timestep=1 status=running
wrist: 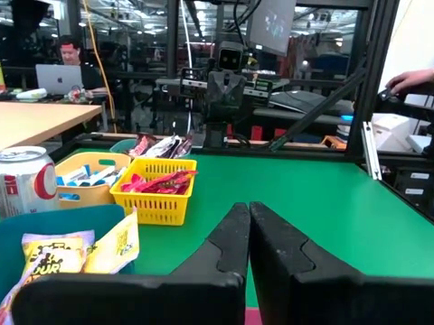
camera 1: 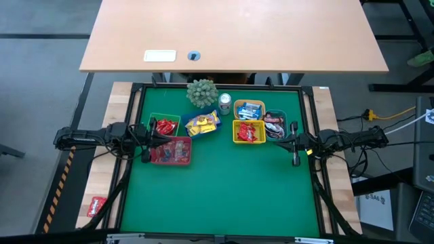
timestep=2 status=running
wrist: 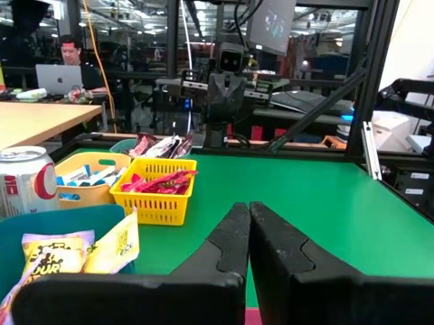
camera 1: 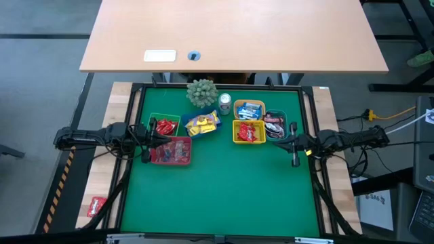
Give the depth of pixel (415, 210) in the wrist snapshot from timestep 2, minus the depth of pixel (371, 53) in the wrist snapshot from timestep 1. -0.142 m.
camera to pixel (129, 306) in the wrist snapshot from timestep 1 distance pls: 0.036 m.
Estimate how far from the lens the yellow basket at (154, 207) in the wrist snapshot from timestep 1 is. 0.413 m.
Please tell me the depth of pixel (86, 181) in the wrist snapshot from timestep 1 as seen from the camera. 0.434 m.
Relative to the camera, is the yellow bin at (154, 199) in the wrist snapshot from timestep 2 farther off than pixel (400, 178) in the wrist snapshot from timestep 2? No.
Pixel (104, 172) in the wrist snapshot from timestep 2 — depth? 0.472 m.
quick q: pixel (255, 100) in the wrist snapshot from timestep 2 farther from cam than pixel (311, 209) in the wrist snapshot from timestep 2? Yes.
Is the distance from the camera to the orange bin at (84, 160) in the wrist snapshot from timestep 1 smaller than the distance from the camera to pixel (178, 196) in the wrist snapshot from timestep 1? No.
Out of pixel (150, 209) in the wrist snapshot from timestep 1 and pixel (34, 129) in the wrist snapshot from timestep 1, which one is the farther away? Pixel (34, 129) in the wrist snapshot from timestep 1.
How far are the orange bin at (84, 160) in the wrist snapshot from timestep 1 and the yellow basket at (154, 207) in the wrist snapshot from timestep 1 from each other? 0.212 m.
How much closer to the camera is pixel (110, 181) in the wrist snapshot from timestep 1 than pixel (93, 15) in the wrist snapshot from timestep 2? 2.738 m.
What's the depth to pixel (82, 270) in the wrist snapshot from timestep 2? 0.264 m.
